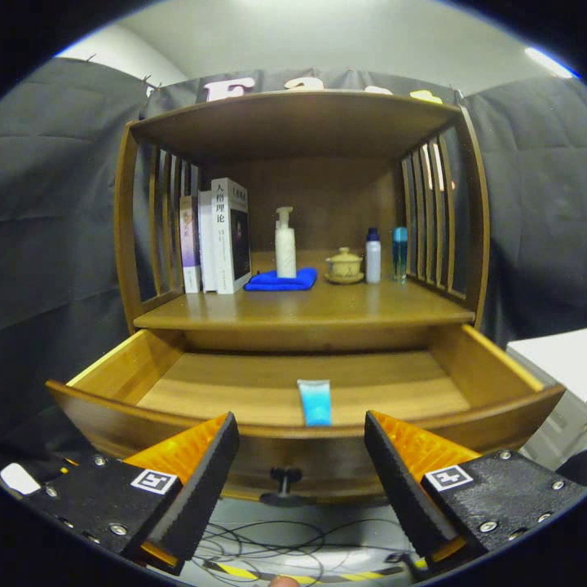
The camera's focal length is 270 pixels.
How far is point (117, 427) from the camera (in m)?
0.17
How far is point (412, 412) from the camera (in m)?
0.30
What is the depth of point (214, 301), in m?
0.47
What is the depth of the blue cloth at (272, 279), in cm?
56.0
